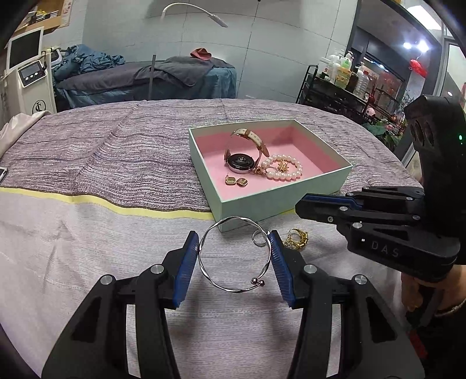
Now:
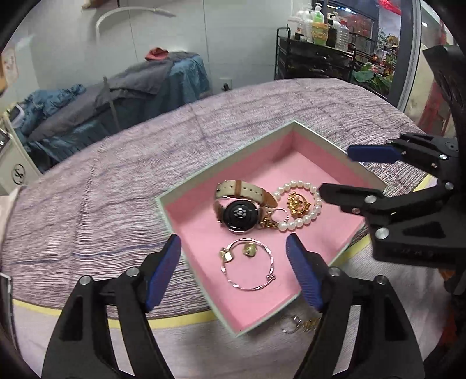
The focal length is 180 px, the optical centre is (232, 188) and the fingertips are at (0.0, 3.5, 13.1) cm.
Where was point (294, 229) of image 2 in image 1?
[277, 180]
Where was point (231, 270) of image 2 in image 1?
[226, 190]
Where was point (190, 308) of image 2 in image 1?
[183, 206]
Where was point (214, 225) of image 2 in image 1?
[221, 164]
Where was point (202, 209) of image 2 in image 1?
[214, 154]
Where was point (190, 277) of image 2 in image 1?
[192, 187]
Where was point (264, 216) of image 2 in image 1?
[258, 165]
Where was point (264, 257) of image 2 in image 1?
[251, 190]
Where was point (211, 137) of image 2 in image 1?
[231, 120]
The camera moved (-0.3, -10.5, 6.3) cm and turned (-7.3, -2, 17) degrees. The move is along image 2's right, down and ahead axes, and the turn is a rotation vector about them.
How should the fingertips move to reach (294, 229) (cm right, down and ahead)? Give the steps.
Match in image 1: (277, 180)
Lens distortion: small
With the camera's turn undone = (277, 180) rotated by (7.3, 2, -17) degrees = (277, 143)
Shift in y = 143 - 229 = -86 px
Pixels from centre = 143 - 188 = -45 px
Depth = (focal length * move down - pixels from centre * move ahead) / shift = (180 * (-10.5) - (-45) * 6.3) / (-86) = (-1890 - (-283.5)) / (-86) = -1606.5 / (-86) = 18.7 cm
Right of the camera ≈ 6.9 cm
Down from the camera ≈ 4.6 cm
From the fingertips = (right, down, depth) - fingertips = (6.9, 4.6, 18.7) - (0.0, 3.5, 13.1) = (6.9, 1.1, 5.6) cm
Between the fingers? no
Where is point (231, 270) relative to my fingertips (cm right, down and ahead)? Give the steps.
Match in image 1: (226, 190)
Lens distortion: small
With the camera's turn undone = (226, 190) rotated by (7.3, 2, -17) degrees = (230, 168)
Shift in y = 168 - 270 = -102 px
Pixels from centre = 168 - 188 = -20 px
Depth = (focal length * move down - pixels from centre * move ahead) / shift = (180 * (-10.5) - (-20) * 6.3) / (-102) = (-1890 - (-126)) / (-102) = -1764 / (-102) = 17.3 cm
Right of the camera ≈ -0.1 cm
Down from the camera ≈ 8.6 cm
From the fingertips = (right, down, depth) - fingertips = (-0.1, 8.6, 17.3) - (0.0, 3.5, 13.1) = (-0.1, 5.1, 4.2) cm
Between the fingers? no
